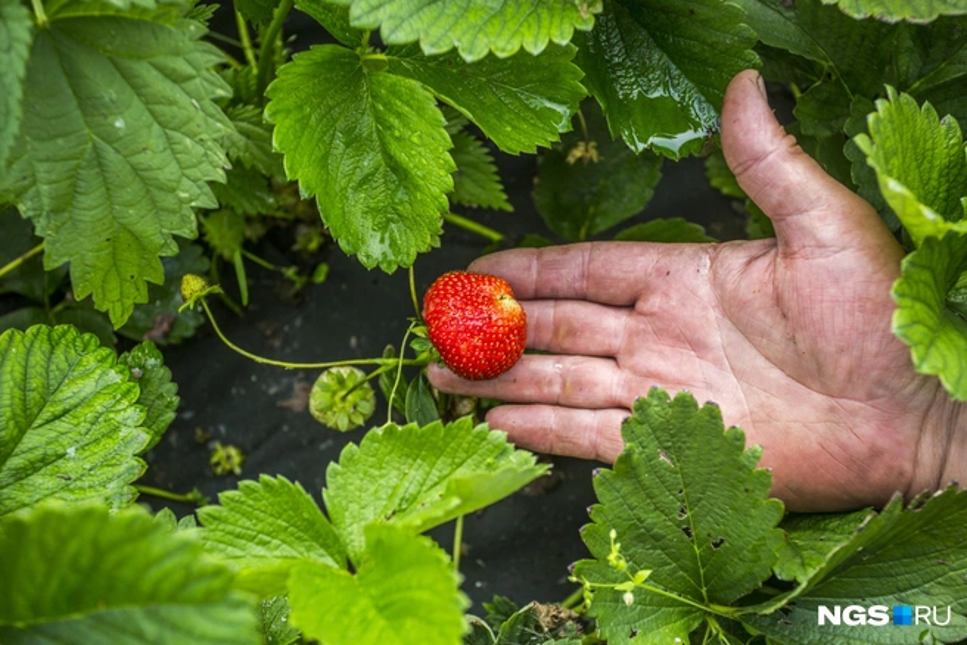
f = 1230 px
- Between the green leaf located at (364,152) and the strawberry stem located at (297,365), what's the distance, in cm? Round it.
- About 9 cm
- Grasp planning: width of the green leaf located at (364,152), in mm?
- About 53 mm
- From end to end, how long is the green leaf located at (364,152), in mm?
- About 77 mm
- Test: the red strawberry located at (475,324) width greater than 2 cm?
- Yes
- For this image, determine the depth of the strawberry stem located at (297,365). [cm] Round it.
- About 45 cm
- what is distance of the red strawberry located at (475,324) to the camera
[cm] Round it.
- About 43 cm
